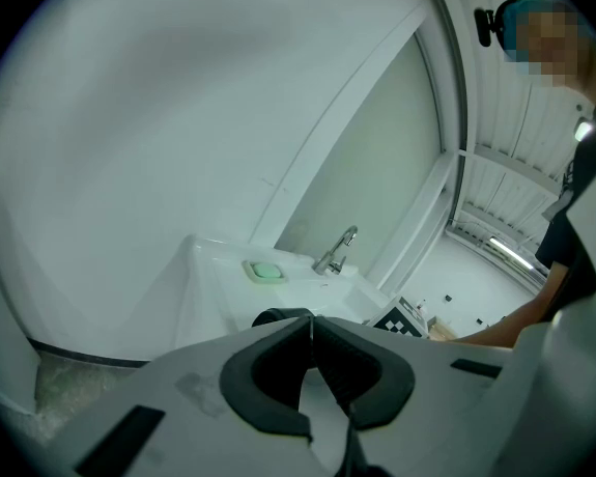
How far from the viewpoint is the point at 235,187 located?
0.374m

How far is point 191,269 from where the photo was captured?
30.4 cm

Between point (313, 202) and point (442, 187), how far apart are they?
6.278ft

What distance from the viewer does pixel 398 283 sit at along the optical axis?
238.3 cm

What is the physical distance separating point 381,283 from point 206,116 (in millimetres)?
2102

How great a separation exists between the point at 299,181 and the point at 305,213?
0.876 ft

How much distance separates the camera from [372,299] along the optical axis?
0.802 metres

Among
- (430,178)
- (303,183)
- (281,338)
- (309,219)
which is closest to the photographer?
(281,338)

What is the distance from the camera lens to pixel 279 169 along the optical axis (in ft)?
1.346

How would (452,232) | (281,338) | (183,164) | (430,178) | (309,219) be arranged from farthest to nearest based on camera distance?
(452,232)
(430,178)
(309,219)
(183,164)
(281,338)

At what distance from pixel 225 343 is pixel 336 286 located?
720 mm

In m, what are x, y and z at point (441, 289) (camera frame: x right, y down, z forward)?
(3.798, 1.370, 3.129)

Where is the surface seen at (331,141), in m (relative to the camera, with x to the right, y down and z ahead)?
(0.102, -0.307, 0.442)

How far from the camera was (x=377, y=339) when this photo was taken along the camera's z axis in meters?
0.064

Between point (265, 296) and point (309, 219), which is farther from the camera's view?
point (309, 219)

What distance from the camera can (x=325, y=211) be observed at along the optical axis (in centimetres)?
79.5

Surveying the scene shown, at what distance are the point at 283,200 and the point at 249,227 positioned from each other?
13.0cm

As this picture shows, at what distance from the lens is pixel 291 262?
1.915 feet

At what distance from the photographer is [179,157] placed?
26.9 cm

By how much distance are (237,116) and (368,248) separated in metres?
1.375

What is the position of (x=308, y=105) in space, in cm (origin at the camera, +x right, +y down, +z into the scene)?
(2.4, -36.0, 34.7)

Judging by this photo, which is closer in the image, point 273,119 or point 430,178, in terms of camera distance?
point 273,119

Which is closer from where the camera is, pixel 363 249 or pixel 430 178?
pixel 363 249
